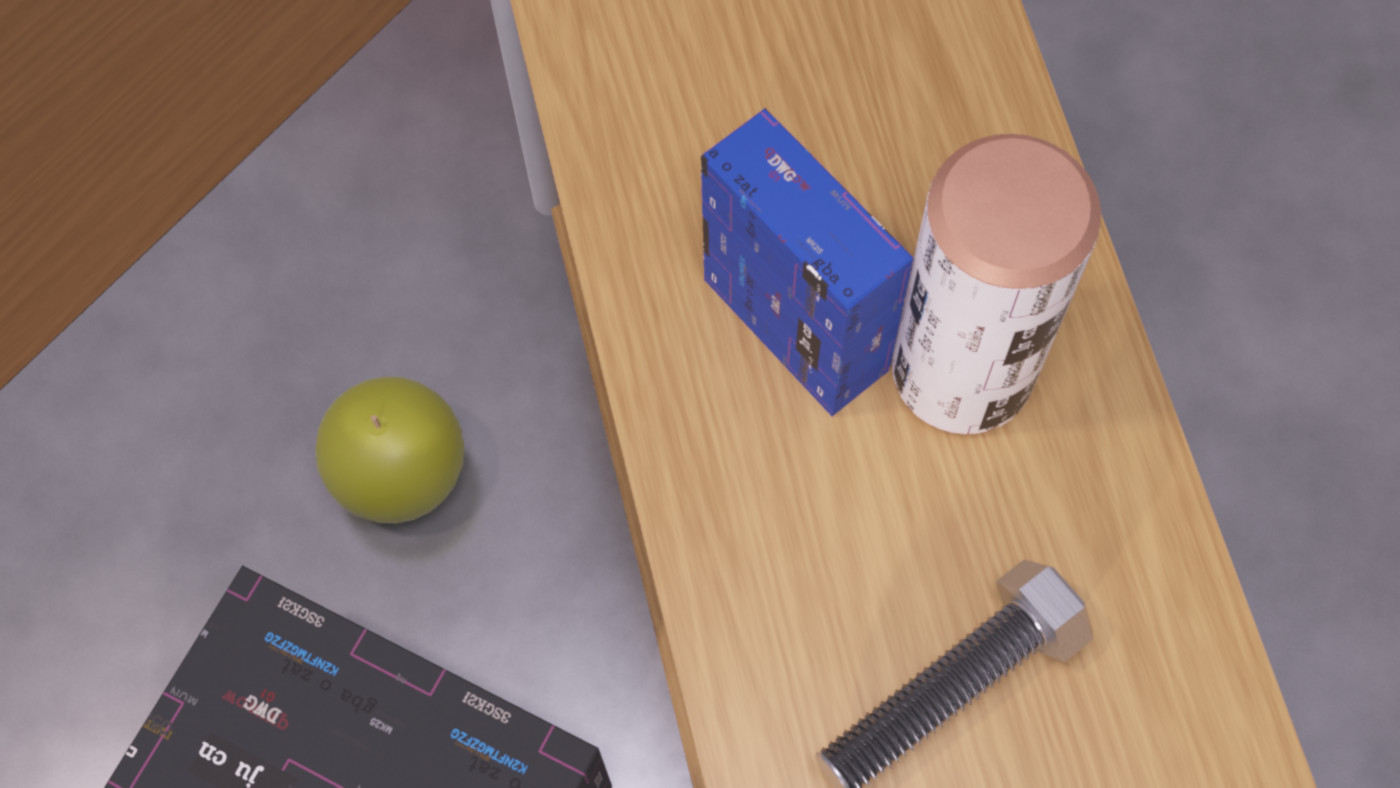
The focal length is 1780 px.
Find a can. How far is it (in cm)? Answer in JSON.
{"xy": [992, 279], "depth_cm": 53.5}
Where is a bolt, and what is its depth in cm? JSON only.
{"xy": [964, 673], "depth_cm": 59.9}
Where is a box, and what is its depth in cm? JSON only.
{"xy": [801, 261], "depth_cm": 57.6}
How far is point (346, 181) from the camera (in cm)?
92.3
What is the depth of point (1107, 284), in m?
0.68
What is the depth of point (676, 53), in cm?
71.8
